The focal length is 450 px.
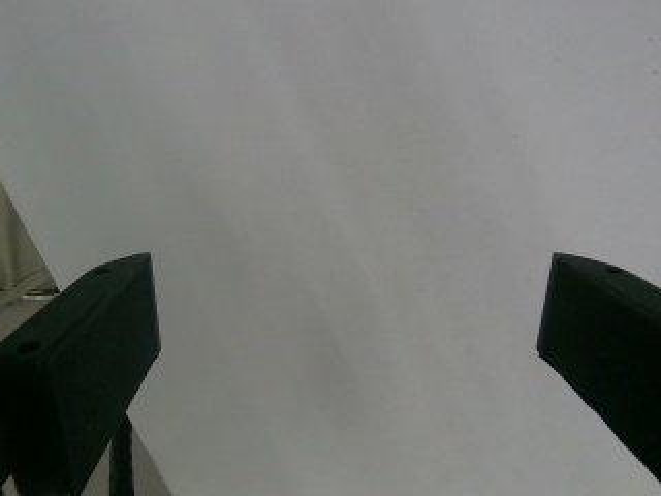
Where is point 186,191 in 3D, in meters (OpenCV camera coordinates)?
(-0.065, -0.026, 0.199)

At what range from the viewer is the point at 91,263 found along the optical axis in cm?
19.5

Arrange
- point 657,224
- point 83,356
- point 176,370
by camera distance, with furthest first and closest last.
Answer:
point 657,224 → point 176,370 → point 83,356

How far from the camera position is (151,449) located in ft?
0.66

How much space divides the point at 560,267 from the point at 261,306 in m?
0.14

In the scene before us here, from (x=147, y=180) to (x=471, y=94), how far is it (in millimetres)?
156

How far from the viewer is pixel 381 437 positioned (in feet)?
0.71

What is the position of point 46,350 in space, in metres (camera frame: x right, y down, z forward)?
(-0.038, 0.014, 0.058)

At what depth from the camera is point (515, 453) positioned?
0.741 feet

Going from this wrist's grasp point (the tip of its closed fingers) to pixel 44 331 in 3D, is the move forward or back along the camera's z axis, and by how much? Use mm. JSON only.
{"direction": "back", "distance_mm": 50}

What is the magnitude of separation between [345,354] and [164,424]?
0.09 meters

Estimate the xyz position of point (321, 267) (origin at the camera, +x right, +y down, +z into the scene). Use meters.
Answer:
(-0.005, 0.009, 0.209)

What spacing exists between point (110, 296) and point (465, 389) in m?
0.19

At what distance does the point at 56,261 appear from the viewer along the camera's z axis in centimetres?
19.2

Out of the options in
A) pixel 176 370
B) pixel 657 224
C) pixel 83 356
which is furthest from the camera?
pixel 657 224

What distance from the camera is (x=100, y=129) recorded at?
19.2 centimetres

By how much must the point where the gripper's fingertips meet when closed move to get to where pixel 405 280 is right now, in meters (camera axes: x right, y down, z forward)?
(0.033, 0.009, 0.102)

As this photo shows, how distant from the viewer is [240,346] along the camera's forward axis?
205 mm

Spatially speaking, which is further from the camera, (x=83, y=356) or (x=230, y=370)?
(x=230, y=370)

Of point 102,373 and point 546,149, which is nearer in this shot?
point 102,373

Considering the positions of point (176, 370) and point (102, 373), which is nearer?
point (102, 373)

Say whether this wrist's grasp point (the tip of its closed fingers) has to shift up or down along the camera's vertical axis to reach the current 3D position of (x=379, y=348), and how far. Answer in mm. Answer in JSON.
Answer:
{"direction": "down", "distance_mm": 41}

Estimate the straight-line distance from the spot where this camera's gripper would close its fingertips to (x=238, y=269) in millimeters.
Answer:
101

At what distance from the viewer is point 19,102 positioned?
0.613 feet

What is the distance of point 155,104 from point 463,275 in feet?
0.53

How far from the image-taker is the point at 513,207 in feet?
0.72

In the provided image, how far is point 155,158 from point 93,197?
3.2 cm
